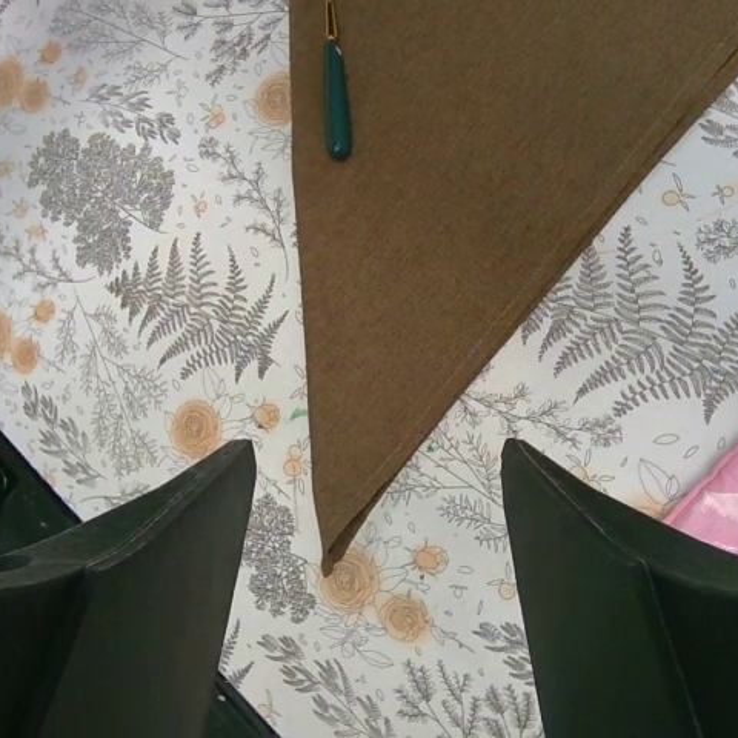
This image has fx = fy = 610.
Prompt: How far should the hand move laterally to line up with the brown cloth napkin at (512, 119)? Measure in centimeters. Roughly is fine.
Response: 8 centimeters right.

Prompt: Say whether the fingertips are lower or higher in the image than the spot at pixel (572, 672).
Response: Higher.

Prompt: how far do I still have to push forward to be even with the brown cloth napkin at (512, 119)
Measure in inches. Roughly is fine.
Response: 11 inches.

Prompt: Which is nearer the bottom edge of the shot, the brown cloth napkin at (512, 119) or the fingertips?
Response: The fingertips.

